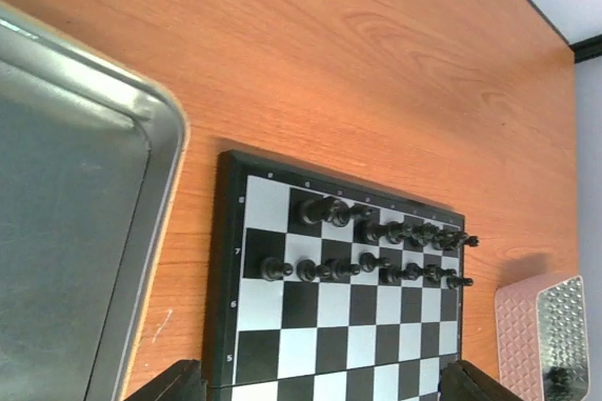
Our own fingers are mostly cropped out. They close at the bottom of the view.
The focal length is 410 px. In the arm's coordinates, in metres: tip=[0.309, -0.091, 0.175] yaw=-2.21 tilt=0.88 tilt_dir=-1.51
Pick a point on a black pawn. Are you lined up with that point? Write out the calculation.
Black pawn: at (273, 267)
Where the gripper would land if it went straight down: (122, 327)
Offset right in the image ≈ 0.084 m
Offset up in the image ≈ 0.029 m
Image right, in the arm's axes = (cos(yaw), sin(yaw)) = (cos(-2.21), sin(-2.21)) = (-0.597, -0.803)
Image up, in the arm's axes = (-sin(yaw), cos(yaw)) = (0.803, -0.597)
Move = offset right × image right + offset up × image up = 0.084 × (-0.597, -0.803) + 0.029 × (0.803, -0.597) = (-0.027, -0.085) m
New position = tip + move = (0.309, -0.091) + (-0.027, -0.085) = (0.282, -0.176) m
Length of the move = √((-0.027)² + (-0.085)²) = 0.089 m
Lined up (within 0.02 m)? 0.089 ≥ 0.02, so no
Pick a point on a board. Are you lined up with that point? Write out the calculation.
Board: at (324, 367)
Where the gripper would land if it went straight down: (122, 327)
Offset right in the image ≈ 0.136 m
Offset up in the image ≈ -0.041 m
Image right, in the arm's axes = (cos(yaw), sin(yaw)) = (cos(-2.21), sin(-2.21)) = (-0.597, -0.803)
Image up, in the arm's axes = (-sin(yaw), cos(yaw)) = (0.803, -0.597)
Move = offset right × image right + offset up × image up = 0.136 × (-0.597, -0.803) + (-0.041) × (0.803, -0.597) = (-0.114, -0.085) m
New position = tip + move = (0.309, -0.091) + (-0.114, -0.085) = (0.195, -0.176) m
Length of the move = √((-0.114)² + (-0.085)²) = 0.142 m
Lined up (within 0.02 m)? 0.142 ≥ 0.02, so no
